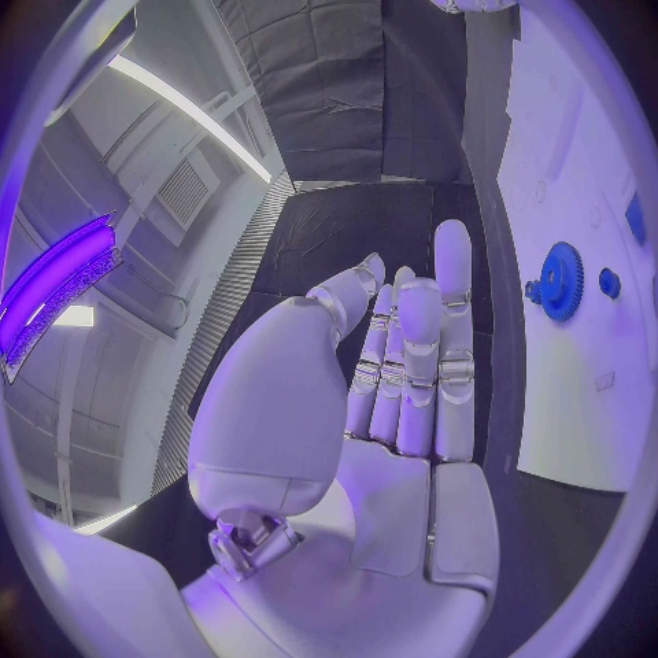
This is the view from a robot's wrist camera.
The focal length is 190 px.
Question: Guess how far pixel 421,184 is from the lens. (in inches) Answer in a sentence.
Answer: In camera coordinates, pixel 421,184 has a depth of 38.8 inches.

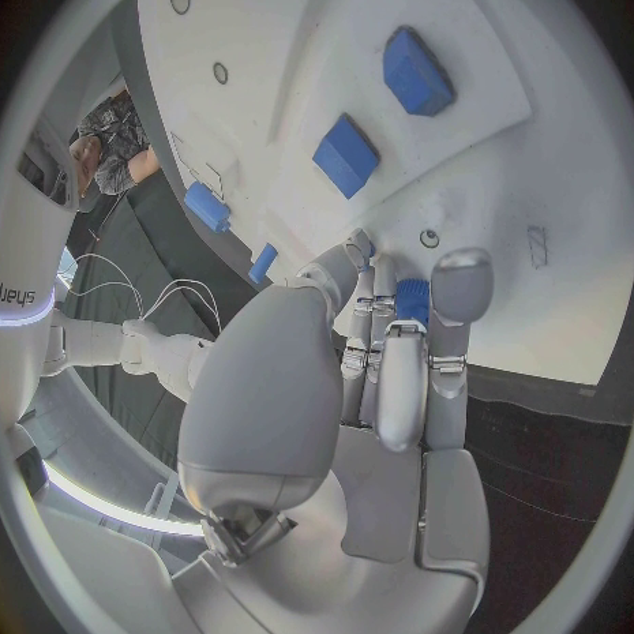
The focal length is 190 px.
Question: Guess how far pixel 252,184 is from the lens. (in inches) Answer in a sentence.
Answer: In camera coordinates, pixel 252,184 has a depth of 5.9 inches.

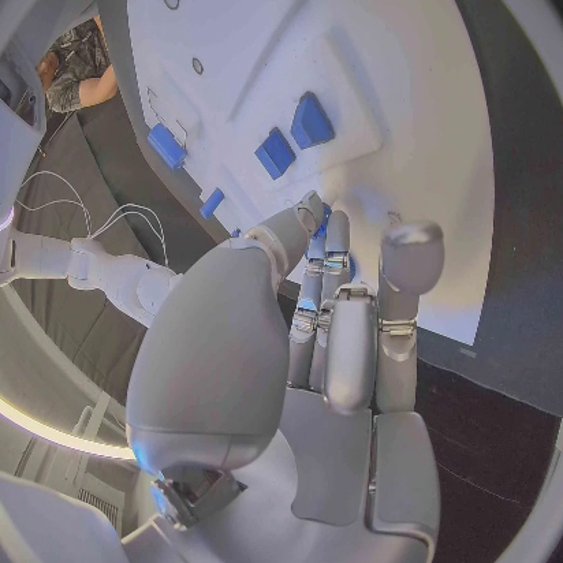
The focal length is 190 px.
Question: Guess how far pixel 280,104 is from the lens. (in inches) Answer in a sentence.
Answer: In camera coordinates, pixel 280,104 has a depth of 3.7 inches.

